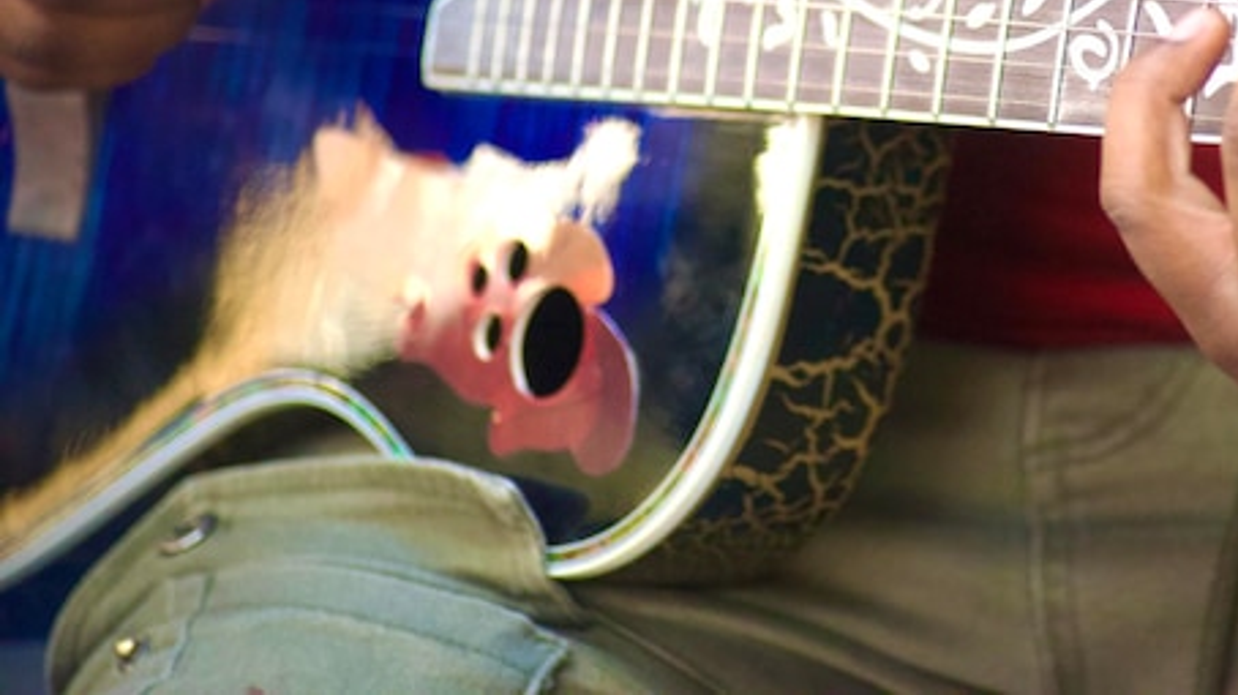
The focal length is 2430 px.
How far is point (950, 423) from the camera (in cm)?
66.5
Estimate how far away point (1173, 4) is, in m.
0.523
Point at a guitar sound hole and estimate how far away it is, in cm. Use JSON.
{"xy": [552, 344], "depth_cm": 61.7}
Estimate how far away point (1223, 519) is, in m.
0.640
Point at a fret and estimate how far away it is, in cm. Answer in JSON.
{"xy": [683, 1], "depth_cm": 57.7}
